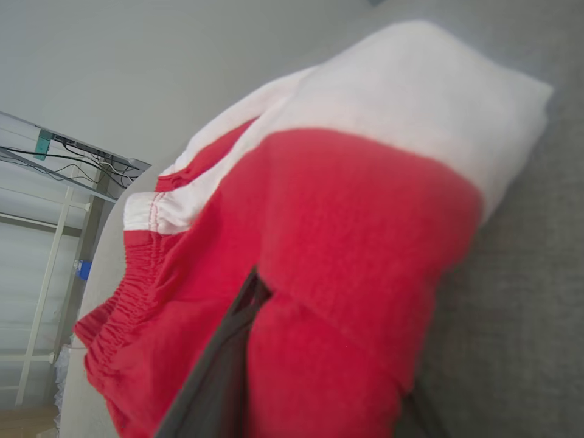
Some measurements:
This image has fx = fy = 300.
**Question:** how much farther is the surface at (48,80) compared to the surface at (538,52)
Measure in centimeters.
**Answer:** 59.3 centimetres farther.

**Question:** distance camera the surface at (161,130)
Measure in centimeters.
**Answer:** It's about 83.4 centimetres away.

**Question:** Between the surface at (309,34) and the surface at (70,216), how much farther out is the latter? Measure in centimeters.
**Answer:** About 140.3 centimetres further away.

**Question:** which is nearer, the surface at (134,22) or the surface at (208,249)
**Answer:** The nearer one is the surface at (208,249).

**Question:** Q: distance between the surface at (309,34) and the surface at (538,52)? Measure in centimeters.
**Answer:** That's roughly 45.9 centimetres.

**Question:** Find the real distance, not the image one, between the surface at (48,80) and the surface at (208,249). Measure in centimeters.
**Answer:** Approximately 77.6 centimetres.

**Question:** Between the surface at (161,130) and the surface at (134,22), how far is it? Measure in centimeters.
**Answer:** About 35.6 centimetres, straight-line.

